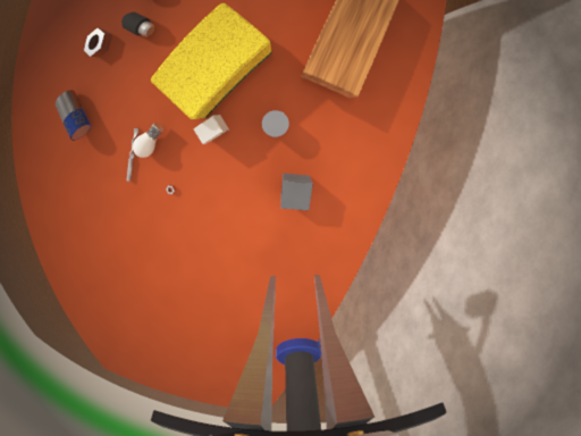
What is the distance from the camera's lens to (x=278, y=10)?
16.0 centimetres

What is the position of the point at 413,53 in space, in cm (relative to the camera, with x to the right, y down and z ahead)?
(13.7, -18.3, 17.9)

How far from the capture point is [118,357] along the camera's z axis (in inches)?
18.36

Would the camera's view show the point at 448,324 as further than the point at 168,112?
Yes

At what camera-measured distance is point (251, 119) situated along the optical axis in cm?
21.4

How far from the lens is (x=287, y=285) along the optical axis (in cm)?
31.6

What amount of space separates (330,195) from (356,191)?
1.24 inches

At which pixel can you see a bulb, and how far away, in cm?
(146, 141), 19.6 cm

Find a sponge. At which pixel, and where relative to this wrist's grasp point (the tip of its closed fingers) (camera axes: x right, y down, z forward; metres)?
[211,61], offset (-0.070, -0.169, 0.013)

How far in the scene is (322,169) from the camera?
241mm

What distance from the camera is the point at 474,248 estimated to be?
1.173 feet

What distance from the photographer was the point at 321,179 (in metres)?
0.247

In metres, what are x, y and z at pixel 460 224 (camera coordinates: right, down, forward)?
(0.384, 0.014, 0.413)

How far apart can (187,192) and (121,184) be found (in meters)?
0.100

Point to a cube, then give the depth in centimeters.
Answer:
[295,192], 22.1 centimeters

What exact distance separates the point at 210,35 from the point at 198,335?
0.465m

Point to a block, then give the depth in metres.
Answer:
(211, 128), 0.191 metres

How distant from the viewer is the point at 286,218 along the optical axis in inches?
10.51

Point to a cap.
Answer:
(275, 123)

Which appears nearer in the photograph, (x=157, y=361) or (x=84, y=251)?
(x=84, y=251)

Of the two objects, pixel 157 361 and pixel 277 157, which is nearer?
pixel 277 157

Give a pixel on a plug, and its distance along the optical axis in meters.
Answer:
(137, 24), 0.134 meters

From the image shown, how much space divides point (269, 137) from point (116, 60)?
0.719 feet
